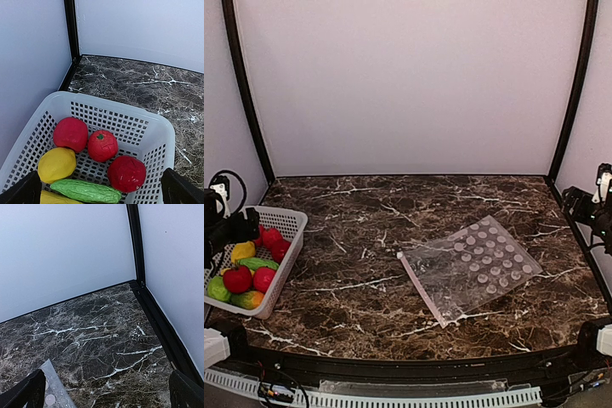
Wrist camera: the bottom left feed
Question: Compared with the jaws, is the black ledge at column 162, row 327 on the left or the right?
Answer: right

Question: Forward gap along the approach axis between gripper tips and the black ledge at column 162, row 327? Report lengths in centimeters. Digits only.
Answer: 27

